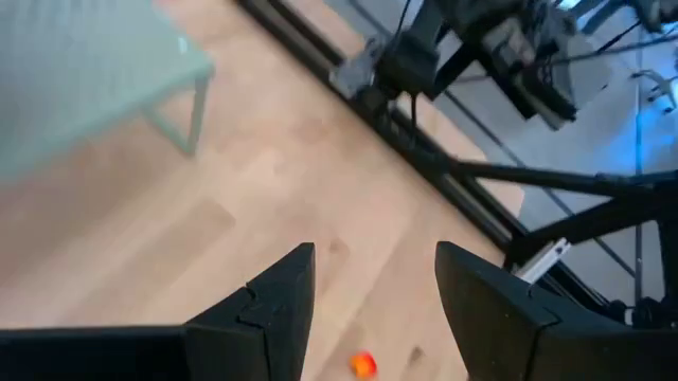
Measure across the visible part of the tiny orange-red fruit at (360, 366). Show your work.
True span ≈ 3.0 cm
Edge pixels: (350, 366), (376, 366)
Apparent span = 376 - 350 = 26 px
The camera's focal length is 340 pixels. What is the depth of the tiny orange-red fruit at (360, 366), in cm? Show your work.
Depth = focal length · true span / apparent span = 340 · 3.0 / 26 = 39.2 cm
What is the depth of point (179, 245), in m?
0.373
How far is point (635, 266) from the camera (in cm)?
247.8
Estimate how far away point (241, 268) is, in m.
0.392
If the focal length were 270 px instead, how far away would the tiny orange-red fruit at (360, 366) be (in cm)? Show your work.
Depth = focal length · true span / apparent span = 270 · 3.0 / 26 = 31.2 cm
